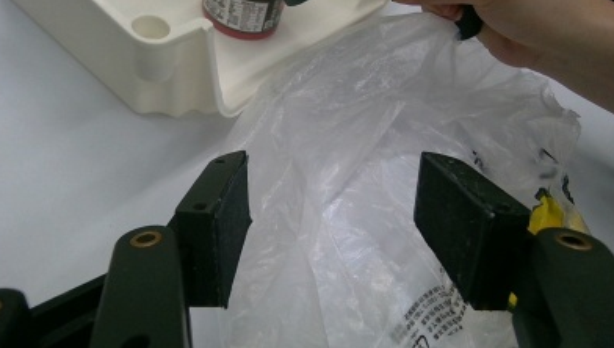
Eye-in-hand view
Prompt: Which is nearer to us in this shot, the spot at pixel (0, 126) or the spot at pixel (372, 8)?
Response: The spot at pixel (0, 126)

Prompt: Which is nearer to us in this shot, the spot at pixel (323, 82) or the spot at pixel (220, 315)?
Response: The spot at pixel (220, 315)

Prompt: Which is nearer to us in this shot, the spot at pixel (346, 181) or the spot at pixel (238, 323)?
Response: The spot at pixel (238, 323)

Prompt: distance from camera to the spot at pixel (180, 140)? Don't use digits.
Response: Two hundred eleven millimetres

